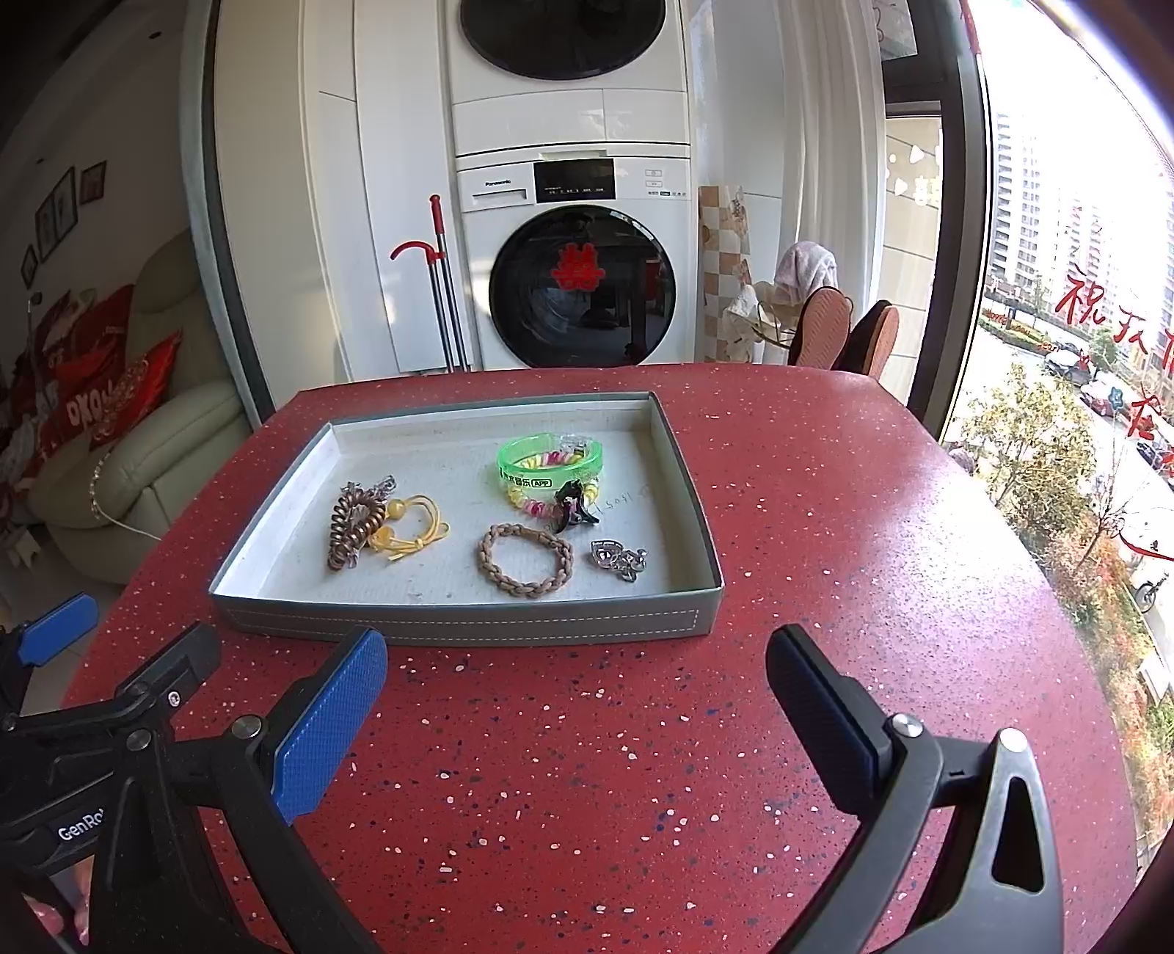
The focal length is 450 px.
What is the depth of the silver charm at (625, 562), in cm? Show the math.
Real size ≈ 3.3 cm
Edges: (591, 552), (645, 568)
Apparent size = sqrt((645 - 591)^2 + (568 - 552)^2) = 56 px
Distance from the camera = focal length * real size / apparent size = 450 * 3.3 / 56 = 26.5 cm
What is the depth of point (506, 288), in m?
1.091
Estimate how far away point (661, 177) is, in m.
0.898
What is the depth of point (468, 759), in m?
0.170
